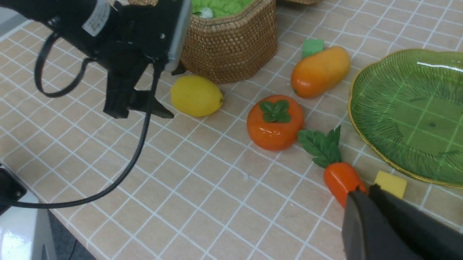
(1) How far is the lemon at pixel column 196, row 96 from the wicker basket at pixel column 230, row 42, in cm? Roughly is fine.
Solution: Approximately 10 cm.
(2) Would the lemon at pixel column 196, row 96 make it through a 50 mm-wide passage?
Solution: No.
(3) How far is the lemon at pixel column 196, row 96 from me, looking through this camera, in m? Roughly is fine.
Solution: Approximately 0.51 m.
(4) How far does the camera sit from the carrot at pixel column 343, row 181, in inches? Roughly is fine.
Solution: Approximately 16 in.
